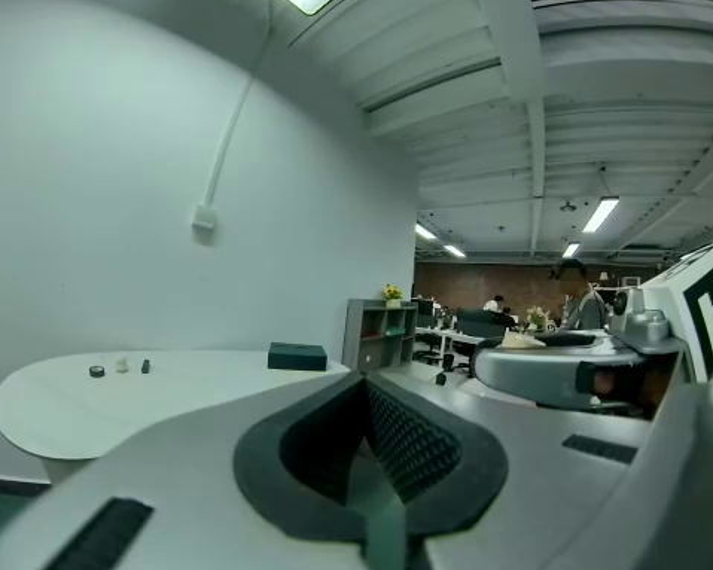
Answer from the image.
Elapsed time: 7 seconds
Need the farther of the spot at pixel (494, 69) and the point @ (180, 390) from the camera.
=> The spot at pixel (494, 69).
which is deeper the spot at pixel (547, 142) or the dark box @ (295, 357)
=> The spot at pixel (547, 142).
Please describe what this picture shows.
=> The picture shows a wide-angle view of an office from a gripper-mounted camera, with a white table holding a dark box and a few small objects on the left, and desks, chairs and people in the background.
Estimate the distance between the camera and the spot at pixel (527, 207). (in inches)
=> About 106.5 inches.
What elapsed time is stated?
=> The stated elapsed time is 7 seconds.
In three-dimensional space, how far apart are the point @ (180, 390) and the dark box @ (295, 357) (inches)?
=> About 17.2 inches.
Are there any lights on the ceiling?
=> Yes, there are.
